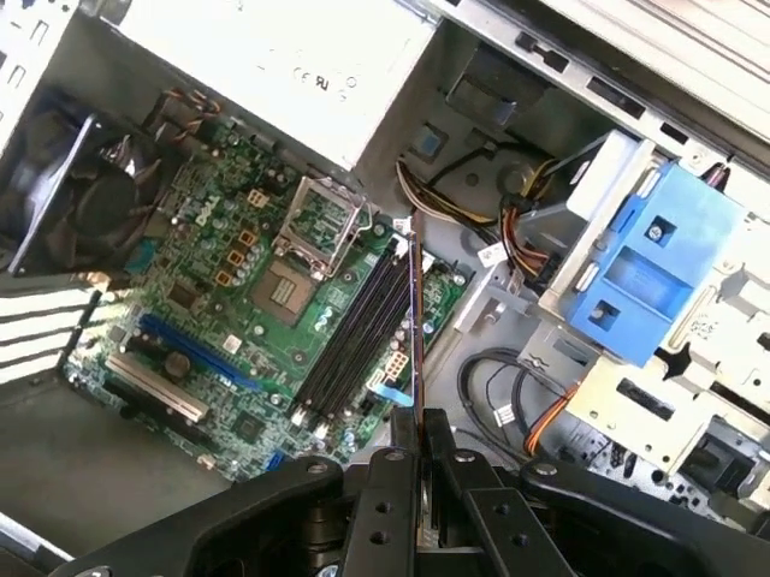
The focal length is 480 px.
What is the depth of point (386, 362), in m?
0.366
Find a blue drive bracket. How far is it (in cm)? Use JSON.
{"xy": [667, 237], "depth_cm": 20.8}
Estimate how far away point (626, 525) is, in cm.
8.9
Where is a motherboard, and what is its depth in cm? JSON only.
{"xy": [253, 339], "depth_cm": 37.8}
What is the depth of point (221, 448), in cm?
38.7
